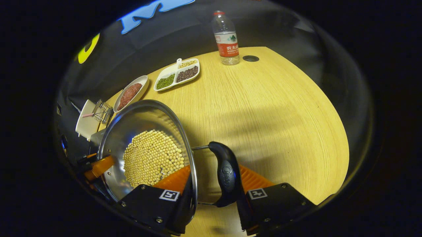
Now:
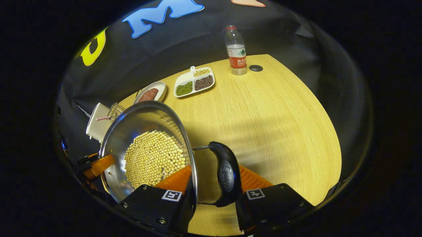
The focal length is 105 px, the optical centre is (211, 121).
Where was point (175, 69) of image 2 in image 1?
[162, 62]
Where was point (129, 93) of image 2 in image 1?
[115, 91]
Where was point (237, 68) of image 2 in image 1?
[228, 57]
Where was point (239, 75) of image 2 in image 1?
[230, 65]
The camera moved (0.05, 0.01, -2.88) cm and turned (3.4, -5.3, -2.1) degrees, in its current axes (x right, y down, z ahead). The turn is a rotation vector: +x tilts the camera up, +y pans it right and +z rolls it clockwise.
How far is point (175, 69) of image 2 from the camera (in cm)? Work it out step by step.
Match in image 1: (162, 62)
Lens distortion: too large to triangulate
Estimated depth ≈ 46.8 cm
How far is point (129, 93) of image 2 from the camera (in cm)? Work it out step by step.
Match in image 1: (115, 91)
Lens distortion: too large to triangulate
Estimated depth ≈ 53.0 cm
